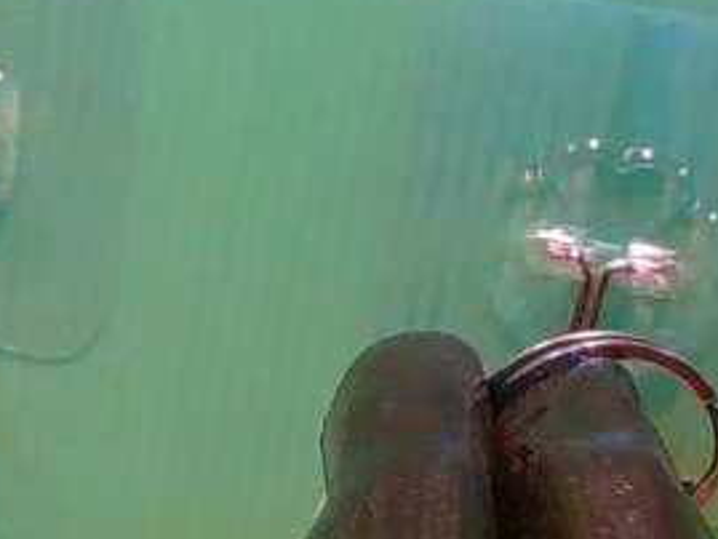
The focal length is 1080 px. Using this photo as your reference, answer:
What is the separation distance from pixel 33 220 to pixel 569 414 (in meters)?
0.092

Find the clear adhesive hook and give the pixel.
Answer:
(604,249)

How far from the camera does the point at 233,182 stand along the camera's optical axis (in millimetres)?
145

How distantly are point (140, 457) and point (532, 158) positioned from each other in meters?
0.071

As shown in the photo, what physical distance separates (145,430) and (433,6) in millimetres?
72

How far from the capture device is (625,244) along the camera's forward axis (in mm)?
129

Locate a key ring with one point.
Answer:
[612,342]

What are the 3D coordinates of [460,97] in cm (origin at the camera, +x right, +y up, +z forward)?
(1.3, 2.1, 13.4)

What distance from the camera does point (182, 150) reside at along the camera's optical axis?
14.6cm

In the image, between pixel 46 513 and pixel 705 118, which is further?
pixel 46 513

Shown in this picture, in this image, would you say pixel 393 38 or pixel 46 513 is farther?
pixel 46 513

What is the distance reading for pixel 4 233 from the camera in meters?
0.157

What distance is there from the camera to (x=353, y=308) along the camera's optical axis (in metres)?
0.142

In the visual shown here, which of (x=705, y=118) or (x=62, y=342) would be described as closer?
(x=705, y=118)

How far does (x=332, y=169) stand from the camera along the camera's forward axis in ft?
0.459

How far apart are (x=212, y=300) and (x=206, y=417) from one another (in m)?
0.017

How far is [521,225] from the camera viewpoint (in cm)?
13.3

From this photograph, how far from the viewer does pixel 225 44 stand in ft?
0.467

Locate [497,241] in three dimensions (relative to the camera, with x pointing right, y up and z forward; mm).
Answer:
(18, 4, 134)
